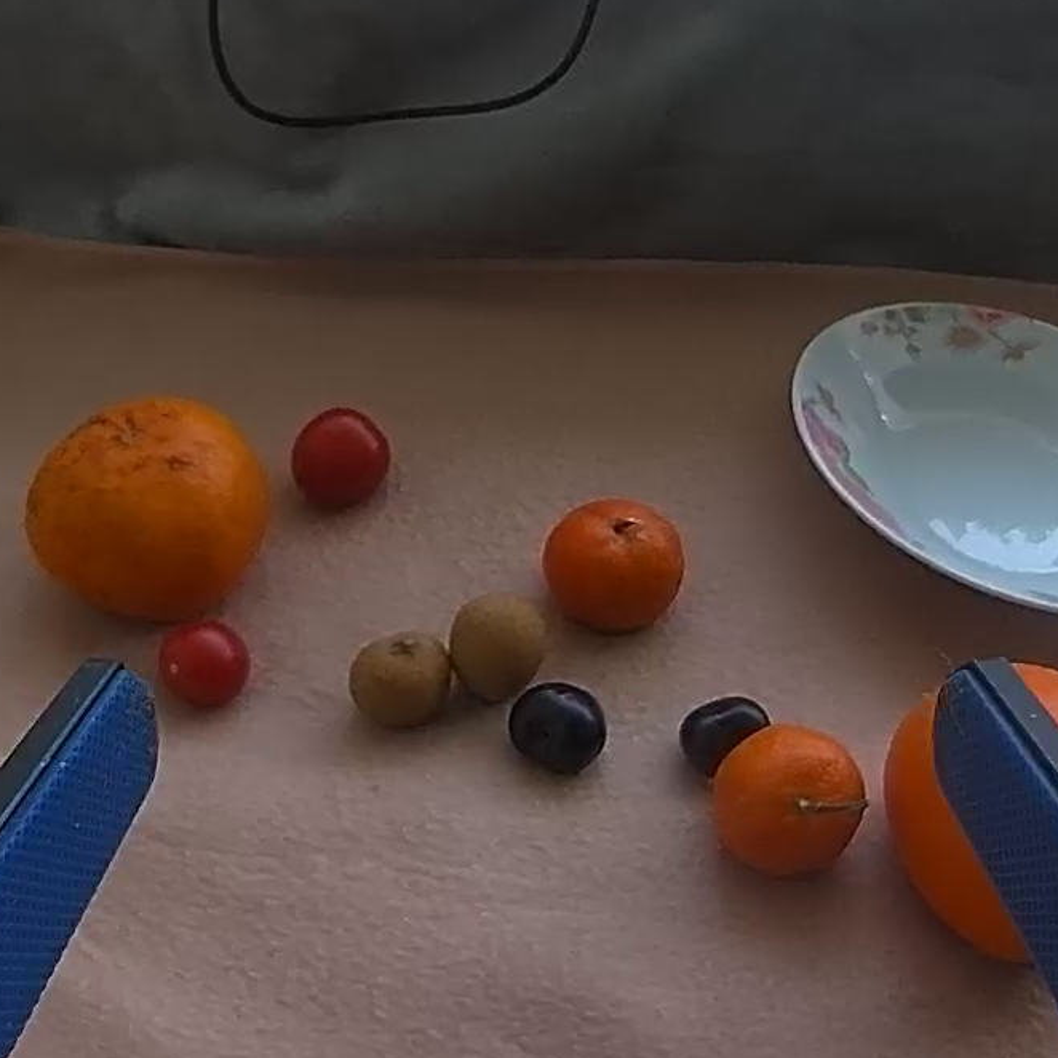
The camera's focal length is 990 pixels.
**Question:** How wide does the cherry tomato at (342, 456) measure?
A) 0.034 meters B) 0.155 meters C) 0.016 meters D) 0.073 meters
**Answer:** A)

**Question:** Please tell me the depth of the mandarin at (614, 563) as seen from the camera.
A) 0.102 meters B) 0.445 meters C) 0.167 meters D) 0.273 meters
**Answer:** D)

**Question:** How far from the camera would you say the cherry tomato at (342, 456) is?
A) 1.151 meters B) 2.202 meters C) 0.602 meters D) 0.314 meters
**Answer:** D)

